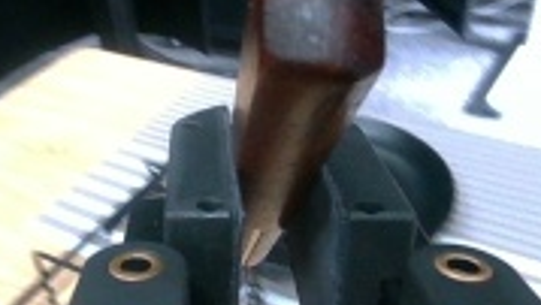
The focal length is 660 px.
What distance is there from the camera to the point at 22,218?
1.901 feet

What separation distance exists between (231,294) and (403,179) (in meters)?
0.511

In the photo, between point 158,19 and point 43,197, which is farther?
point 158,19

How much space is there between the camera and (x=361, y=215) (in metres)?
0.077

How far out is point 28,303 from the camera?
497 mm

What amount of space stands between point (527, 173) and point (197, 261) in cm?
56.7

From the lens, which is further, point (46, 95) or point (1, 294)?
point (46, 95)

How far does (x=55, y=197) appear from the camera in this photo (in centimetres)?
60.1

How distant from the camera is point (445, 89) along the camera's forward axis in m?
1.856

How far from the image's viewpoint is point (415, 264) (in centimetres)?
7.4

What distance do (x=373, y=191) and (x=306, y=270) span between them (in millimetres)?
18

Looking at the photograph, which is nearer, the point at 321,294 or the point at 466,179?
the point at 321,294

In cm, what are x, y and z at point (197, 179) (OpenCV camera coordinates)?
(-0.9, 0.3, 8.3)

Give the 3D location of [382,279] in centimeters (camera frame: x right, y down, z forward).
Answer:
(1.3, 1.5, 8.0)

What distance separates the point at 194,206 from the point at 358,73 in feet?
0.087

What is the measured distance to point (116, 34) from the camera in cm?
178.6

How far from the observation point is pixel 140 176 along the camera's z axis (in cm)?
62.1
